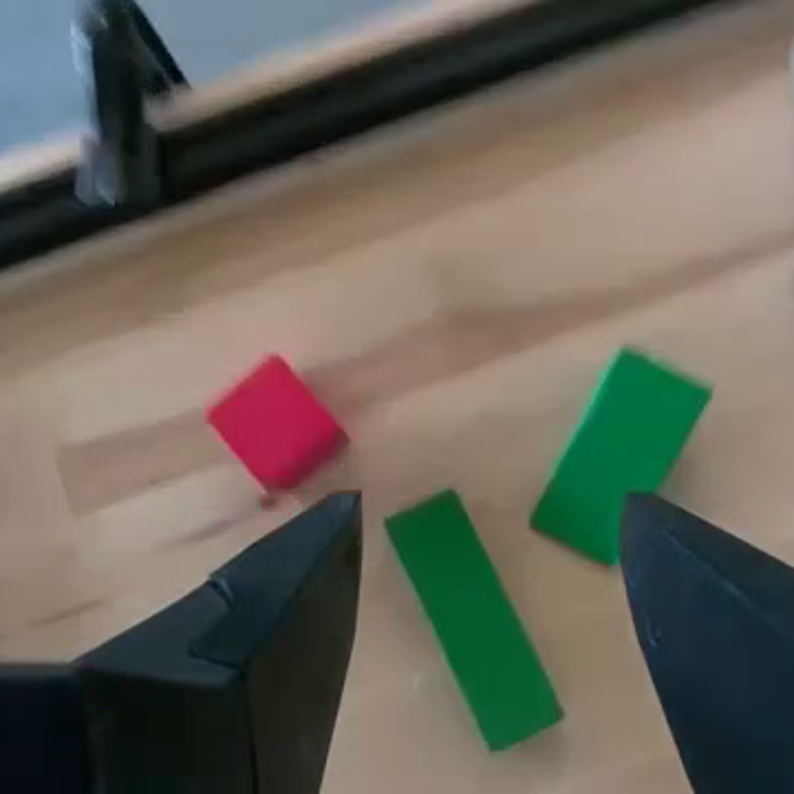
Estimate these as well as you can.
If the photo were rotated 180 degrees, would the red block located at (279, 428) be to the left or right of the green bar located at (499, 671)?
Right
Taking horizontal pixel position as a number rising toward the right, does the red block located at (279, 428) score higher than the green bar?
No
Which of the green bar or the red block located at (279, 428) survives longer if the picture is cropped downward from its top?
The green bar
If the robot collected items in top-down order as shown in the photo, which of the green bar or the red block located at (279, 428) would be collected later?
The green bar
